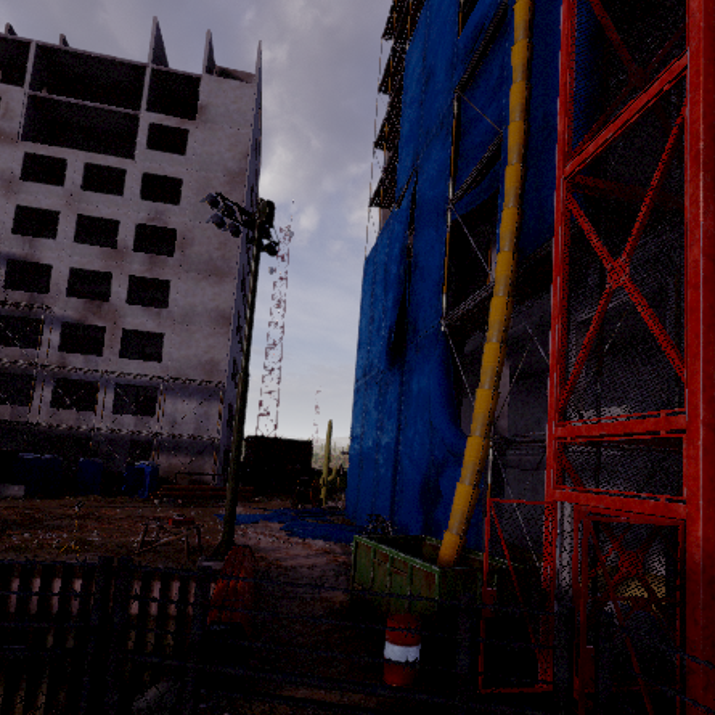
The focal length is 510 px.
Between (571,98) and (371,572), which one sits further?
(371,572)

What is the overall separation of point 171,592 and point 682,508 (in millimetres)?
13203

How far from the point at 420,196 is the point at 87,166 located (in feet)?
103

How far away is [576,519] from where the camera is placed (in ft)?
22.9

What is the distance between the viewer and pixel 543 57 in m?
12.0

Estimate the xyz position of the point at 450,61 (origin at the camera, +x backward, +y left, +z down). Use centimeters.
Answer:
(-1929, -333, -1034)

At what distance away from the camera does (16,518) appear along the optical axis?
2180 cm

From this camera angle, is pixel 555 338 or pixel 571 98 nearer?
pixel 555 338

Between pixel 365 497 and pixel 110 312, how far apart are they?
24.5 metres

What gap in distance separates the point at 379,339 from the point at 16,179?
30659 mm

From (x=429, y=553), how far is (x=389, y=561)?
2283 mm

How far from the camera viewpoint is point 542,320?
47.4 ft

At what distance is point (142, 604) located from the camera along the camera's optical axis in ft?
44.5

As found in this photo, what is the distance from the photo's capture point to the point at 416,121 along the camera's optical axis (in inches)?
926

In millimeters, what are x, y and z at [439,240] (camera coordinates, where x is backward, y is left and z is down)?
(-18000, -2827, -3914)

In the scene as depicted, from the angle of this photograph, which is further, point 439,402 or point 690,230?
point 439,402

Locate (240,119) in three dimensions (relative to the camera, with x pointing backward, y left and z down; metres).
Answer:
(-42.62, 9.12, -18.37)

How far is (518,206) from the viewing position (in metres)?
11.3

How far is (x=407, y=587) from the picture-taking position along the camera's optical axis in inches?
340

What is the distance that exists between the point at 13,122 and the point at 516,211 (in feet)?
138

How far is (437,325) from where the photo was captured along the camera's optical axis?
17011mm

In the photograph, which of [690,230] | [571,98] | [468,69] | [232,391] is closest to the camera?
[690,230]

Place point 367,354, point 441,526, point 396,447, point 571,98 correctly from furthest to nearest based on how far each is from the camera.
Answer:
point 367,354 → point 396,447 → point 441,526 → point 571,98
